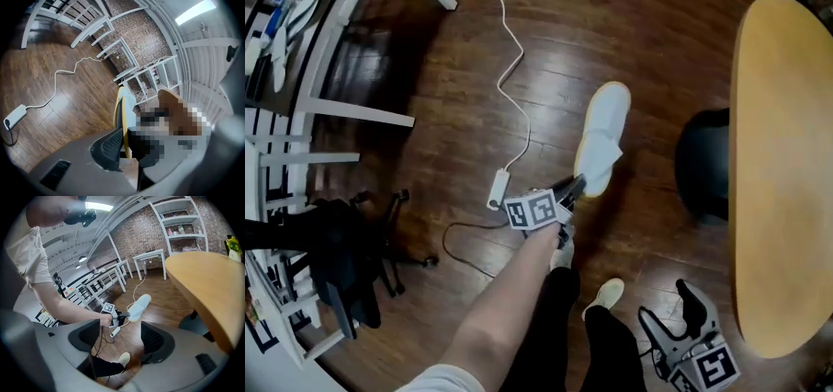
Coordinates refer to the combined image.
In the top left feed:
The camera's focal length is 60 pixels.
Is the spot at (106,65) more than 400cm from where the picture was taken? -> Nope
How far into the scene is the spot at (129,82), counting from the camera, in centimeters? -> 239.2cm
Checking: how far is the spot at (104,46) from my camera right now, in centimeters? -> 170.2cm
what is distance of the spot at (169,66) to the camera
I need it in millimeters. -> 1635mm
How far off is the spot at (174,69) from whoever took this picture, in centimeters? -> 142.7cm
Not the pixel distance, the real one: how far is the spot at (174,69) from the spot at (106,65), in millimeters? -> 2198mm
